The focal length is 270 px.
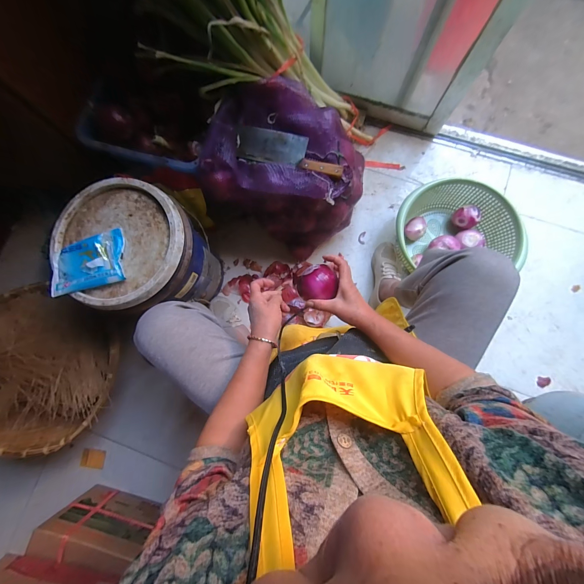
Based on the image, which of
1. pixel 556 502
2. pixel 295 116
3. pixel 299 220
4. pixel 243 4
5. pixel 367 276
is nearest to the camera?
pixel 556 502

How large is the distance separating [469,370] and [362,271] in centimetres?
59.1

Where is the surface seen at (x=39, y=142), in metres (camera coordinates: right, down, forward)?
(-0.968, -0.572, 1.038)

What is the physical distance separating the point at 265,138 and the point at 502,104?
1194 millimetres

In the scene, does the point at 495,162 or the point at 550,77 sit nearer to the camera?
the point at 495,162

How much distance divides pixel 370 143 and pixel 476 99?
0.65m

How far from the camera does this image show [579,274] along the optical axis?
0.91 m

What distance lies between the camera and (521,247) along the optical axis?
32.02 inches

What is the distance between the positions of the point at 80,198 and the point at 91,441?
85.8cm

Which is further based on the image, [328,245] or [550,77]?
[550,77]

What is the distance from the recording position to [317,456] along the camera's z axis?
0.906ft

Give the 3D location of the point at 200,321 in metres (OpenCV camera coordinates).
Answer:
(-0.182, 0.059, 0.542)

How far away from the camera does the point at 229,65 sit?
0.64 metres

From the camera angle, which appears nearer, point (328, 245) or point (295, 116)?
point (295, 116)

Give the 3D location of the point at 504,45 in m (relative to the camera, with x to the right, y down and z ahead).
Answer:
(0.920, -1.070, 1.176)

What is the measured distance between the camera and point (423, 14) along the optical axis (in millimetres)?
738

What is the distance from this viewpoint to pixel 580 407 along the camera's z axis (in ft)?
2.19

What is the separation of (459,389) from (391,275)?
1.693ft

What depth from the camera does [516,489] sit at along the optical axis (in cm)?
18.1

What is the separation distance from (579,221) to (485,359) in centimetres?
59.9

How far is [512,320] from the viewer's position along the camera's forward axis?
90.8 cm

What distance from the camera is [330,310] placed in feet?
1.63

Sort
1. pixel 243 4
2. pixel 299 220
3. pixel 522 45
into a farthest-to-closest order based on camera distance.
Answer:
pixel 522 45, pixel 299 220, pixel 243 4
